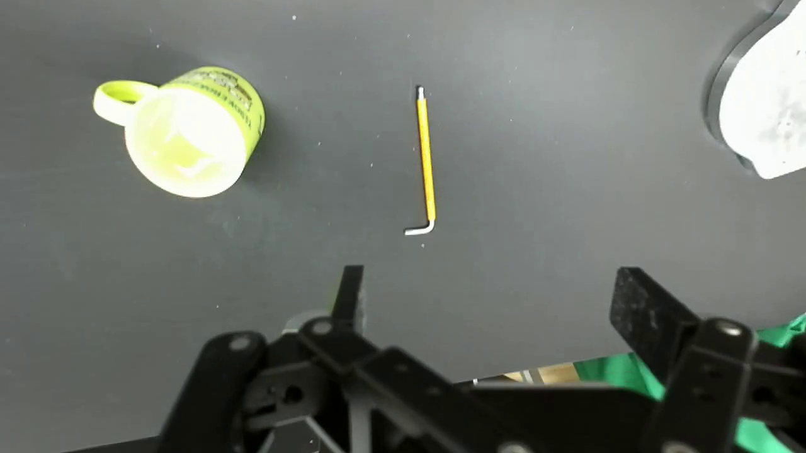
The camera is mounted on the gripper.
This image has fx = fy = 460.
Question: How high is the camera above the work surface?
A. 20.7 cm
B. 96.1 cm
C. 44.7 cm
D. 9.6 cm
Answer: C

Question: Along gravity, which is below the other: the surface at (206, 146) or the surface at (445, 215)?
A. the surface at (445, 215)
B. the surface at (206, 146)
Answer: A

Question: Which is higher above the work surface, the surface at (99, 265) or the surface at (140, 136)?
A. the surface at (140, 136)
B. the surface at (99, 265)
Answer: A

